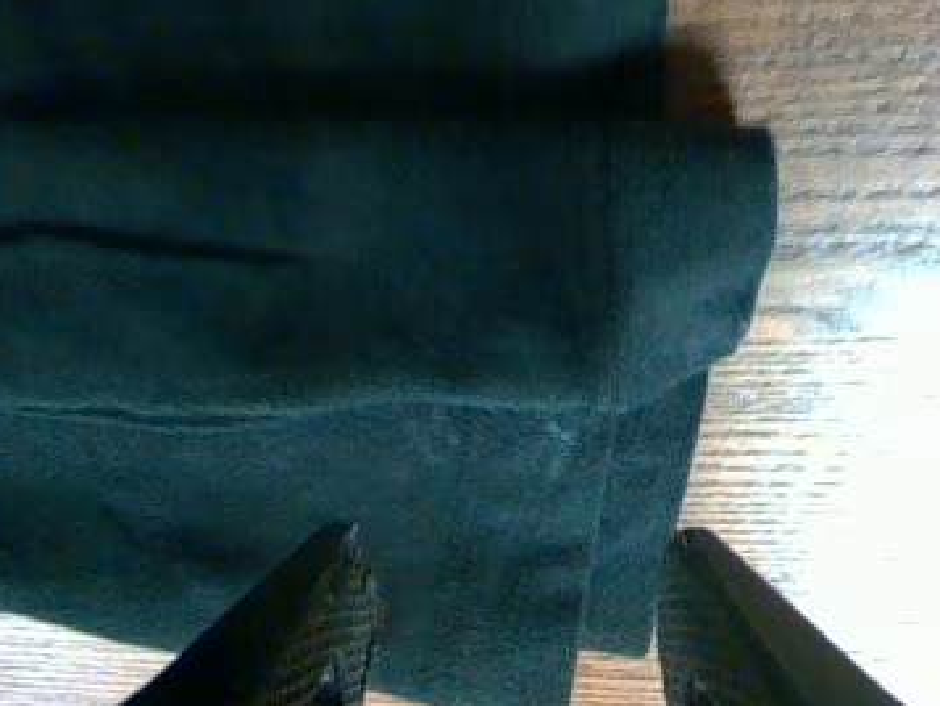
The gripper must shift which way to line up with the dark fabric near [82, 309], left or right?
Left
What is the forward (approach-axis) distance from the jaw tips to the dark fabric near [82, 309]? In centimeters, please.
Approx. 5.3 cm
